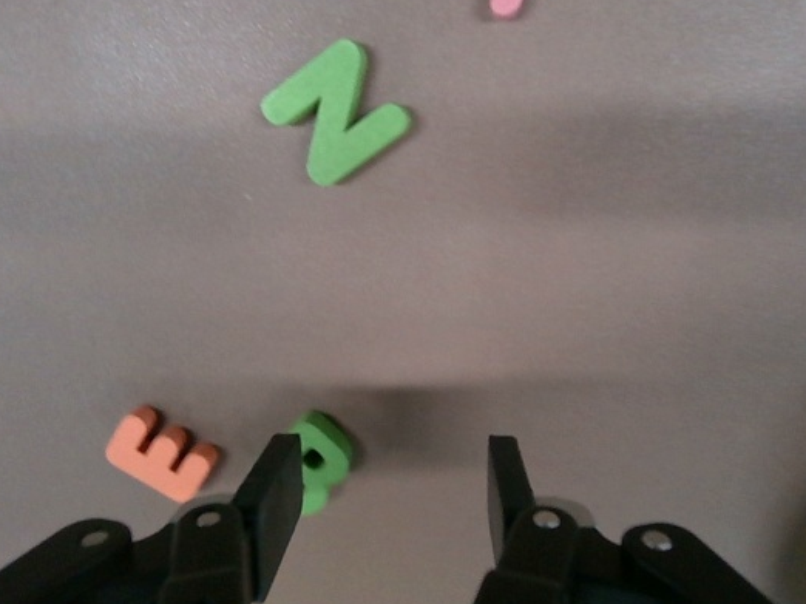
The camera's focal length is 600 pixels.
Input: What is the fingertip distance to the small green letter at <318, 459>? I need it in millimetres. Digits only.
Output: 39
